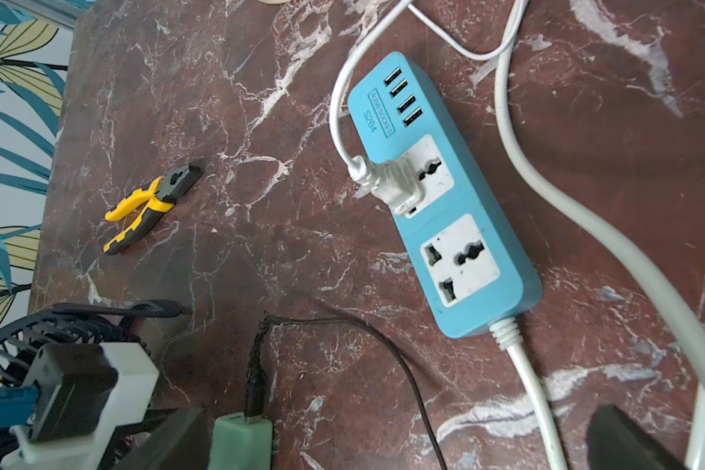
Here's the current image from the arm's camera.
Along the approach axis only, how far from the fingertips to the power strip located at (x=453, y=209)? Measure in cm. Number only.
12.3
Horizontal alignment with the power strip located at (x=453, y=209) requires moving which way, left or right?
right
